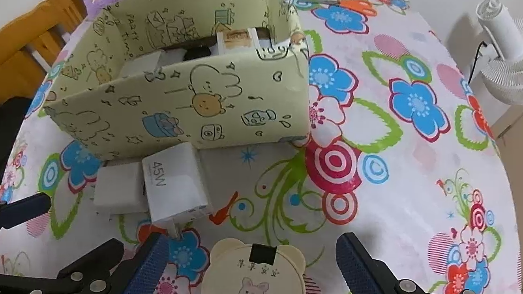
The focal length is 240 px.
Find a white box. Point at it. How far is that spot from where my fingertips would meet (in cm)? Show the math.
Where the fingertips would meet: pixel (254, 237), depth ≈ 12.9 cm
White box: pixel (178, 197), depth ≈ 16.9 cm
Forward = object depth − fingertip depth = 16.9 − 12.9 = 4.0 cm
Right of the fingertips ≈ -5.4 cm
Down from the fingertips ≈ -1.7 cm
Straight-line distance = √(forward² + right² + down²) = √(4.0² + (-5.4)² + (-1.7)²) = 6.9 cm
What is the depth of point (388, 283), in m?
0.071
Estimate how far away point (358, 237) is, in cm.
17.0
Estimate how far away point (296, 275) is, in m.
0.156
